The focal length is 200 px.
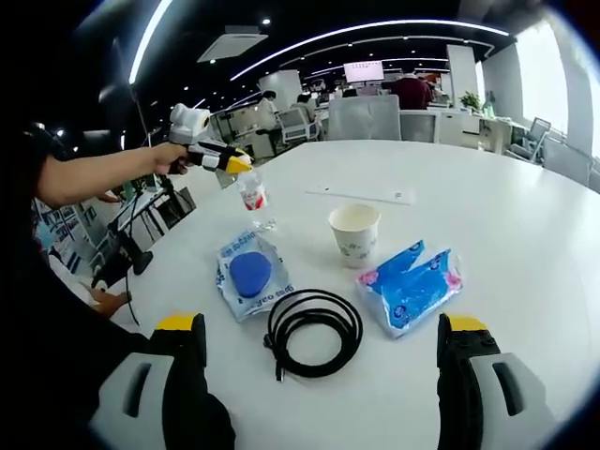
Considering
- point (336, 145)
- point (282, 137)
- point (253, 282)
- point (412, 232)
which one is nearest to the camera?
point (253, 282)

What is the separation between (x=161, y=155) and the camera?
0.858ft

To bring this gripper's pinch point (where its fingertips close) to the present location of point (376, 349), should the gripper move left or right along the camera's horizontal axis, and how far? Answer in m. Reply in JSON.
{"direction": "right", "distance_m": 0.062}

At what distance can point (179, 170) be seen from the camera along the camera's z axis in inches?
12.34

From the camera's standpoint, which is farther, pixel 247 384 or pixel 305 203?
pixel 305 203

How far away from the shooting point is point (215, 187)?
2064 mm

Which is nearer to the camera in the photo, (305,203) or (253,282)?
(253,282)

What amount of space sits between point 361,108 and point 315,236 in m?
1.019

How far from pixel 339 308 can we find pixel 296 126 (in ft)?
11.047

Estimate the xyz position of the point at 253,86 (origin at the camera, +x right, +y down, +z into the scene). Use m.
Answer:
(-2.013, -4.526, 4.903)

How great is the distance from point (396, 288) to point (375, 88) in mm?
3539

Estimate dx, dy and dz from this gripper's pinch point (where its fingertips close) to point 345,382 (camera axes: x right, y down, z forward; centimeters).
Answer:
(2.2, 12.5, 5.1)

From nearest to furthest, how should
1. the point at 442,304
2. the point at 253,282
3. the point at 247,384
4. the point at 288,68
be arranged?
the point at 247,384 → the point at 442,304 → the point at 253,282 → the point at 288,68

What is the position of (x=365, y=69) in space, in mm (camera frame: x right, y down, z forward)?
(738, -2429, 2248)

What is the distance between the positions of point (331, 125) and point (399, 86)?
1.957 metres

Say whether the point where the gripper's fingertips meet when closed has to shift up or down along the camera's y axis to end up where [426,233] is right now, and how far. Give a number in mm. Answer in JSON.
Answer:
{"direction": "up", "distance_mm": 45}

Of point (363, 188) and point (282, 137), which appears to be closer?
point (363, 188)

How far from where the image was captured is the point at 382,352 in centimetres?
19.9

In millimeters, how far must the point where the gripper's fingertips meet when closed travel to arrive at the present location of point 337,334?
137

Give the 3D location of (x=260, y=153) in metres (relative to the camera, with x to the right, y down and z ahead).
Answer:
(-1.438, -1.918, 4.651)

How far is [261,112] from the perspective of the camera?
329.6cm

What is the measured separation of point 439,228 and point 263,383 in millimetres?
403

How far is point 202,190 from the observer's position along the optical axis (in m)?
1.937

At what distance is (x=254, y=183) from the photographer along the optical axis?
38.4 cm

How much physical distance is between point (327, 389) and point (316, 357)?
0.047 meters

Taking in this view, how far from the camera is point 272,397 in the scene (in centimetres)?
17.4

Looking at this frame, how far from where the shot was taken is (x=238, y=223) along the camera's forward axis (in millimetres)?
527
